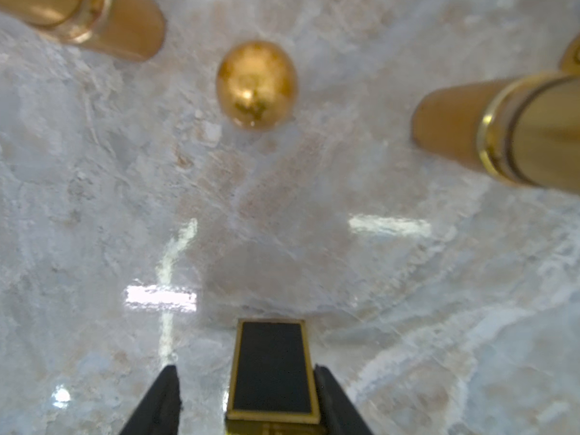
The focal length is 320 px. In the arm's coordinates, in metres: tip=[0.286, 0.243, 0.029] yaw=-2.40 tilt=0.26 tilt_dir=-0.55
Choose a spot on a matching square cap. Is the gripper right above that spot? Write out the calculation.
Matching square cap: pixel (272, 369)
Where the gripper would land: (252, 382)
Gap right in the picture ≈ 0.006 m
Gap up in the picture ≈ 0.008 m
Picture right, in the arm's axes = (cos(yaw), sin(yaw)) = (cos(-2.40), sin(-2.40)) = (-0.737, -0.675)
Picture up, in the arm's axes = (-sin(yaw), cos(yaw)) = (0.675, -0.737)
Move = gap right × picture right + gap up × picture up = 0.006 × (-0.737, -0.675) + 0.008 × (0.675, -0.737) = (0.001, -0.010) m
Target = tip + move = (0.286, 0.243) + (0.001, -0.010) = (0.287, 0.233) m
Distance to move = √(0.001² + (-0.010)²) = 0.010 m
Lined up (within 0.02 m)? 0.010 < 0.02, so yes
